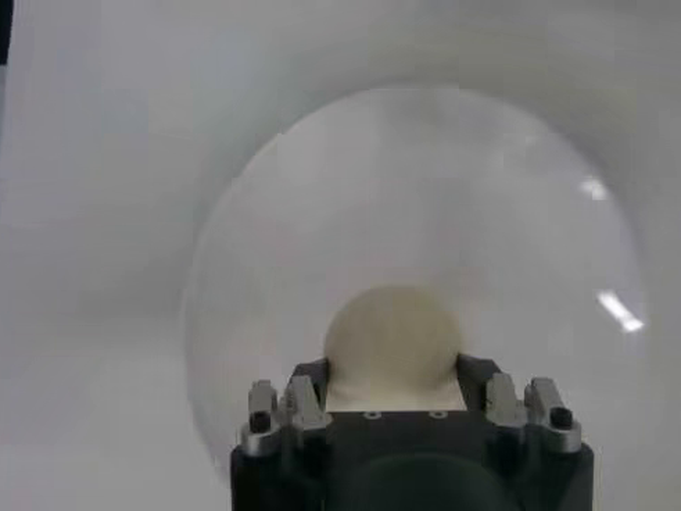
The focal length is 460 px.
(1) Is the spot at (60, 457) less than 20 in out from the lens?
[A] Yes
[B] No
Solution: A
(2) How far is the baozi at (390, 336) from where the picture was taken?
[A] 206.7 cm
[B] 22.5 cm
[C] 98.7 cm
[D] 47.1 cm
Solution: B
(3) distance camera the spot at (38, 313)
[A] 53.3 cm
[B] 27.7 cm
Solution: B
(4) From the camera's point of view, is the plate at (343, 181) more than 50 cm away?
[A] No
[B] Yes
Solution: A
